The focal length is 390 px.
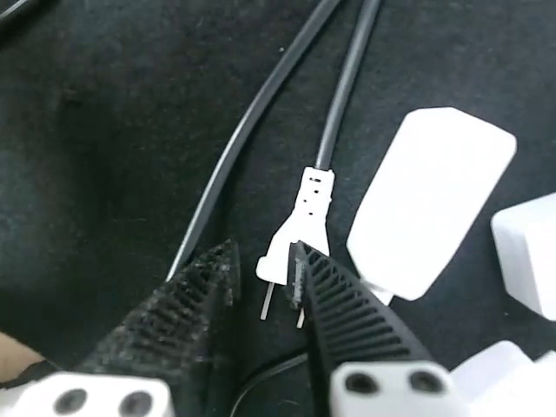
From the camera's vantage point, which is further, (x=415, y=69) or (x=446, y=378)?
(x=415, y=69)

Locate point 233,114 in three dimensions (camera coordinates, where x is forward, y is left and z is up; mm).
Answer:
(122, 12, 27)

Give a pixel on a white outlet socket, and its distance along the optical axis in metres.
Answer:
[430, 200], 0.100 metres

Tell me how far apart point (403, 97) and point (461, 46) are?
20mm

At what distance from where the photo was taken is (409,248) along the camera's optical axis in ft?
0.346

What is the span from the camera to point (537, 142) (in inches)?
4.58

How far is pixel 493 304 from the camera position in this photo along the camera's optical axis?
0.129m

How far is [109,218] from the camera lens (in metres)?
0.134

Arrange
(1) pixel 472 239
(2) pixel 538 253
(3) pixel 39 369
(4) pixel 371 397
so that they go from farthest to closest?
(3) pixel 39 369
(1) pixel 472 239
(2) pixel 538 253
(4) pixel 371 397

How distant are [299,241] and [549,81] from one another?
0.281 ft

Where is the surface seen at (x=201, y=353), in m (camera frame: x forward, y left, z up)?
(0.089, 0.016, -0.034)

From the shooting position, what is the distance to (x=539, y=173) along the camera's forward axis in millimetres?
118

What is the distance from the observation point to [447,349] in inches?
5.29

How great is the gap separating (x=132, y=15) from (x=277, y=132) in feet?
0.180

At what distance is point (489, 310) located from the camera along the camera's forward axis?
13.0 centimetres

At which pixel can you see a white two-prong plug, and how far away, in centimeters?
(295,229), 12.7 centimeters

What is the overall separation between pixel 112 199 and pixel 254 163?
0.049 metres

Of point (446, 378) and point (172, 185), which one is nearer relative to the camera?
point (446, 378)

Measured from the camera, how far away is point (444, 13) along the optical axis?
4.33 inches
